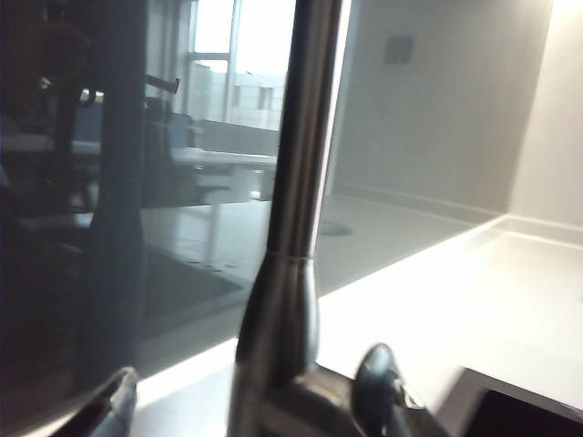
Input: How far would I have to move to get from pixel (x=76, y=232) to the tube at pixel (x=291, y=228) in a straight line in cm?
Output: 10.1 centimeters.
Input: How far would I have to move to get from pixel (x=195, y=131) to pixel (x=227, y=84) in a straight line in cm?
Output: 3.8 centimeters.
Input: How far would I have to move to get from pixel (x=260, y=299) to pixel (x=567, y=178) in a straight line in cm?
Output: 116.5 centimeters.
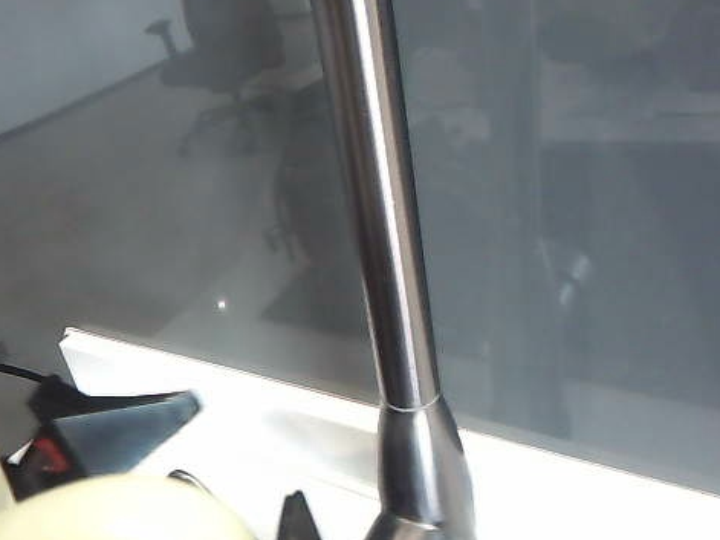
Input: How far would I have to move to get from the tube at pixel (x=378, y=225) to pixel (x=674, y=285) in a straight line in cm?
Output: 13.1 centimeters.
Input: How far would I have to move to get from pixel (x=51, y=526) to the cream handle at pixel (x=110, y=531) in a straight line in cm?
Output: 0.7 centimeters.
Input: How far would I have to move to get from pixel (x=444, y=328) to pixel (x=503, y=52) in a straight line in cm?
Output: 14.3 centimeters.
